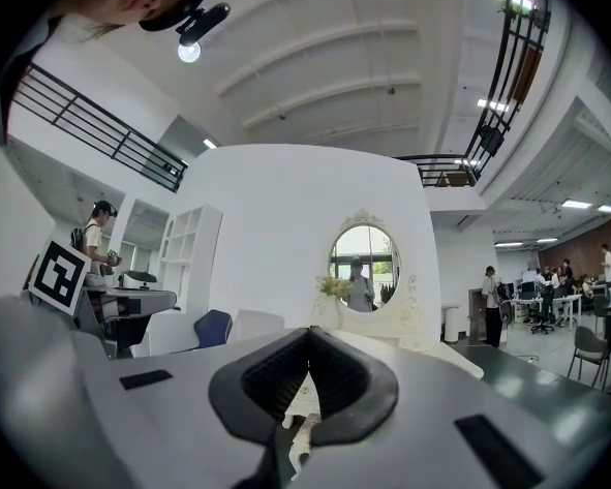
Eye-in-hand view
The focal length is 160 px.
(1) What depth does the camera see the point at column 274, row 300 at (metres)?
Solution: 1.122 metres
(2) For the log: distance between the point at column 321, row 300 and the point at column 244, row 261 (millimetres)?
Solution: 789 millimetres
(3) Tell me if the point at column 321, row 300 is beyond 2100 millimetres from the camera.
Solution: no
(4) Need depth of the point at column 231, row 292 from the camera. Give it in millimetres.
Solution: 1326 millimetres
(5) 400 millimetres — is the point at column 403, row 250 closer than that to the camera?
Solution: no
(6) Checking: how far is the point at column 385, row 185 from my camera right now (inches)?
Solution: 40.7 inches
